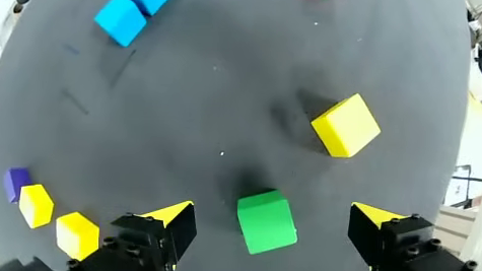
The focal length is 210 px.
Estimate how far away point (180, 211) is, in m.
0.088
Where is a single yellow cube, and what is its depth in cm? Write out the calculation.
Pixel: (346, 126)
Opposite edges: (333, 106), (360, 150)
Size in pixels = √((360 − 333)² + (150 − 106)²) = 52 px
Real size ≈ 3.2 cm
Depth = focal length × real size / size in pixels = 210 × 3.2 / 52 = 12.9 cm
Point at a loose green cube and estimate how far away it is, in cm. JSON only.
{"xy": [267, 221], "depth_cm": 11.3}
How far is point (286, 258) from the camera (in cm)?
14.0
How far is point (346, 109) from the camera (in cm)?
12.6
